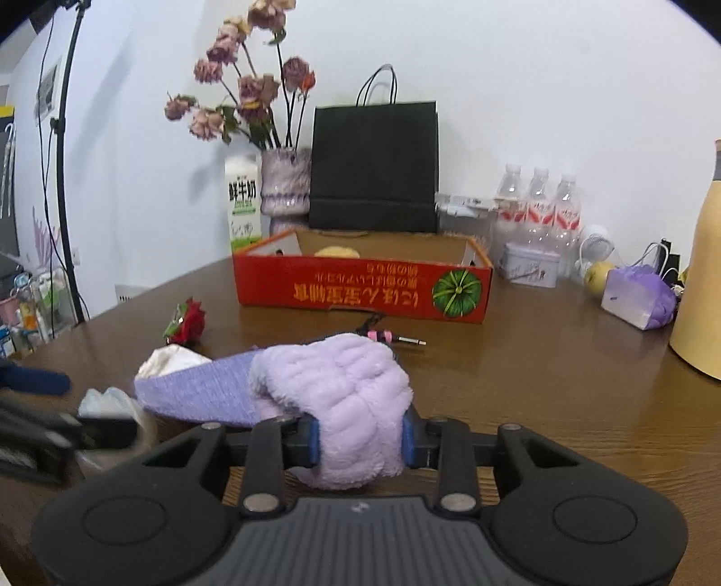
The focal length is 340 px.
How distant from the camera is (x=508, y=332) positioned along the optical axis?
0.375 m

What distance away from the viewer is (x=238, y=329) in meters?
0.374

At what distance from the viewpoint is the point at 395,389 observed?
0.412 ft

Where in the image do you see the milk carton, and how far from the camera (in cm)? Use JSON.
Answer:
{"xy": [244, 203], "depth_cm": 65.3}

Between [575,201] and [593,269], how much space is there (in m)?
0.174

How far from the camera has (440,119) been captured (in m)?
0.612

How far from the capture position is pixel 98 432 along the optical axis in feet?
0.400

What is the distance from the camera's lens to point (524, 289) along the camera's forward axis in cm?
53.0

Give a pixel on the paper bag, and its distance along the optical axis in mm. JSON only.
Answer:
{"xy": [374, 167], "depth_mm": 593}

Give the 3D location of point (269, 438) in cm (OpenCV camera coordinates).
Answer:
(-2.5, 3.0, 8.3)

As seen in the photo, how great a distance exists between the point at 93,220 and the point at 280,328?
1.312 m

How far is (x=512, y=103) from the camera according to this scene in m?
0.548

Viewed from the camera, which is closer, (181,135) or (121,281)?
(181,135)

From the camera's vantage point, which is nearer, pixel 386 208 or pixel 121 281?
pixel 386 208

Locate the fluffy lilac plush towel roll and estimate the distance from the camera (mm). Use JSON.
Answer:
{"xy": [343, 397], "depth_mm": 117}

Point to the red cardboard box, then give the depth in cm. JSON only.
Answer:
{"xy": [361, 289], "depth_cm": 40.2}

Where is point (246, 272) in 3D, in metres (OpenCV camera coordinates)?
(-0.152, -0.068, 0.420)

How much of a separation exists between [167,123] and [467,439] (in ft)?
3.820

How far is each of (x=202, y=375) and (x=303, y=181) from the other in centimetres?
52.5

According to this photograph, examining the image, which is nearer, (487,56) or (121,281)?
(487,56)

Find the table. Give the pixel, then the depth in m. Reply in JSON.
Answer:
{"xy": [563, 383], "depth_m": 0.271}

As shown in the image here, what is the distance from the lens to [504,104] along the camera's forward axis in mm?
555
